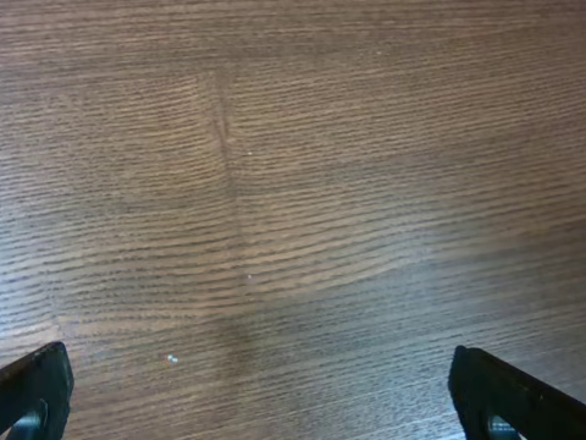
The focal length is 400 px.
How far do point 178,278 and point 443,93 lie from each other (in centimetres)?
14.8

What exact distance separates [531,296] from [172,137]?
17.9cm

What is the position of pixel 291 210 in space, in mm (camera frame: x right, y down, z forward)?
(-1, -4, 171)

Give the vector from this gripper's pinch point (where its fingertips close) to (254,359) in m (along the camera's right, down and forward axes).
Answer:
(-0.010, 0.023, 0.067)

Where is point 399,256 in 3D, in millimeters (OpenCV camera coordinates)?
(47, 16, 179)

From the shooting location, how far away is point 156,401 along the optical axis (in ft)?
0.501

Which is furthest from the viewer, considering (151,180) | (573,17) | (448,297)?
(573,17)

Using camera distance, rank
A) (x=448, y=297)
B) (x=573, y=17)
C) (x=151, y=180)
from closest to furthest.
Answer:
(x=151, y=180)
(x=448, y=297)
(x=573, y=17)

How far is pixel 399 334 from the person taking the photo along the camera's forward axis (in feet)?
0.578

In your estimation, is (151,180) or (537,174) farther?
(537,174)

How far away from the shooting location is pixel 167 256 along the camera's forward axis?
15.9 centimetres

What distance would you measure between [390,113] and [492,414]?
13.6cm

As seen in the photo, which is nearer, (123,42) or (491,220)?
(123,42)

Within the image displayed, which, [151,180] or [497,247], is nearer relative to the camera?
[151,180]

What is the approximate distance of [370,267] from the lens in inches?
6.93

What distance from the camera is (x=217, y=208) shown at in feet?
0.540

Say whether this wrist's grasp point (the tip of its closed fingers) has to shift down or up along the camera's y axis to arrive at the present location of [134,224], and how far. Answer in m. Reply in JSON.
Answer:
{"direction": "up", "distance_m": 0.033}

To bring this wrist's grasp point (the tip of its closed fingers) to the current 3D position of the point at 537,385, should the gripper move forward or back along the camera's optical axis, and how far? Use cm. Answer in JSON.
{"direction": "back", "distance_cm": 2.2}

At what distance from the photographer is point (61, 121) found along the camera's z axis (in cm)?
15.5

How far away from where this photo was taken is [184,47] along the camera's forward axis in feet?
0.552

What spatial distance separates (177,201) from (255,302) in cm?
5.3

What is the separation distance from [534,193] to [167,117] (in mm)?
175

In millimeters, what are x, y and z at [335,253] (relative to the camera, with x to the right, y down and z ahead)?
(18, 15, 173)

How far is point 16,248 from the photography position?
147 millimetres

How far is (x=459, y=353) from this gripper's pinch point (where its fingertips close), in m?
0.045

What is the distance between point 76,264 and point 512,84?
8.53 inches

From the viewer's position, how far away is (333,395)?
0.550 feet
